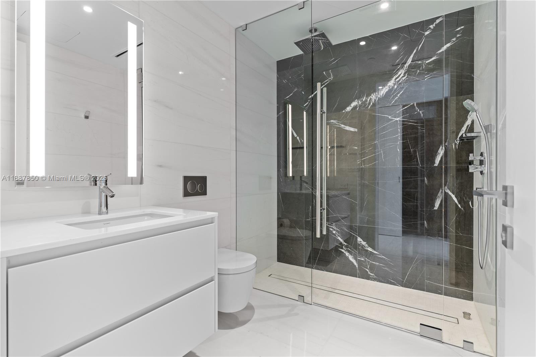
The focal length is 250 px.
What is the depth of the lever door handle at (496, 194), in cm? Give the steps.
Opposite edges: (472, 193), (513, 197)
Physical size ≈ 10.0 cm
Size in pixels = √((513 - 472)² + (197 - 193)²) = 41 px
Distance = focal length · physical size / size in pixels = 250 · 10.0 / 41 = 61.0 cm
